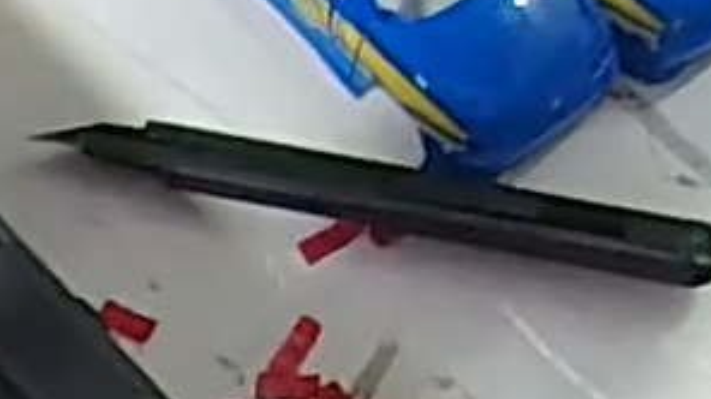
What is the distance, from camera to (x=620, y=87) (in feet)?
1.24

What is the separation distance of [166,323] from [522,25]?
4.04 inches

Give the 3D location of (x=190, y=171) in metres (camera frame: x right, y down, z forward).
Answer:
(-0.036, -0.006, 0.352)

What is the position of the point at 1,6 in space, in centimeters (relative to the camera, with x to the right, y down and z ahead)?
(-8.2, -4.5, 37.0)

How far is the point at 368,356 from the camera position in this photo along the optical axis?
338 mm

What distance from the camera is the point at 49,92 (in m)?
0.36

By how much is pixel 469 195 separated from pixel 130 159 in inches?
2.93

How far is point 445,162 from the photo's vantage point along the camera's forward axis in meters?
0.36

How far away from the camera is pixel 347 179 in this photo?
1.167 ft

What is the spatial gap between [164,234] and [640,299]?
0.10m

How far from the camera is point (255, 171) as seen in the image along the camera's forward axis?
0.35 m

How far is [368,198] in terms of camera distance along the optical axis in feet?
1.16

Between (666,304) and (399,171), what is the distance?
6.3 centimetres

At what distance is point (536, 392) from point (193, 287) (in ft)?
0.24

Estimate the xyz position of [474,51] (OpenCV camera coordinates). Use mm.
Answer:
(26, -33, 358)

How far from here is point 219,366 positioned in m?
0.33

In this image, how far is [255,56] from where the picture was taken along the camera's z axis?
0.37 meters

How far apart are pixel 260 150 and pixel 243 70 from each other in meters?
0.02
